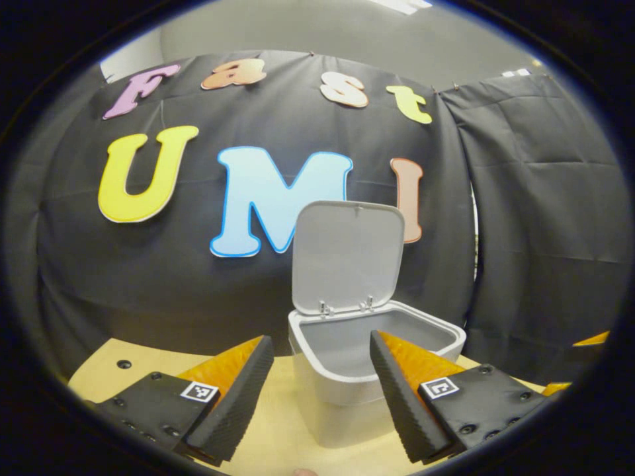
what depth is the grey desktop bin at
[cm]
Answer:
~15.1 centimeters
So which is further, the surface at (368, 92) or the surface at (314, 227)?
Answer:
The surface at (368, 92)
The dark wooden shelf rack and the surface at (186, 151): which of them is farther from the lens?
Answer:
No dark wooden shelf rack in view, so I can't say.
